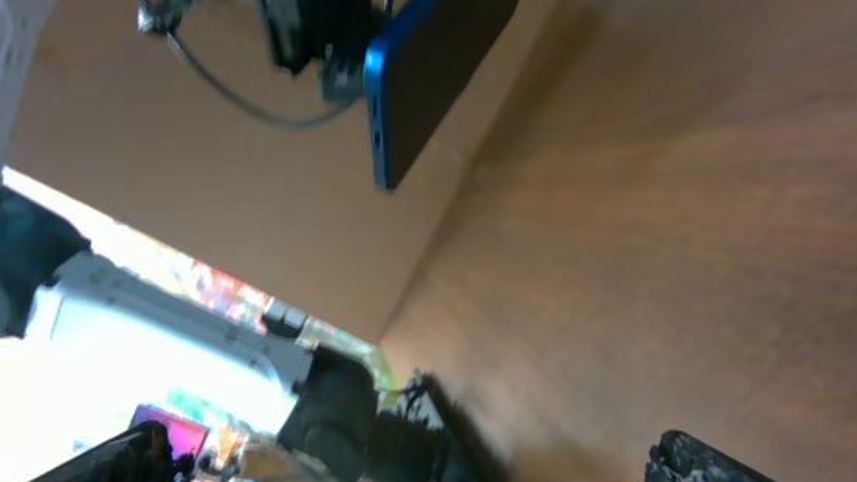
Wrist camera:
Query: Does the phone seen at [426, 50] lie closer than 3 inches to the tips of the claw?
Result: Nope.
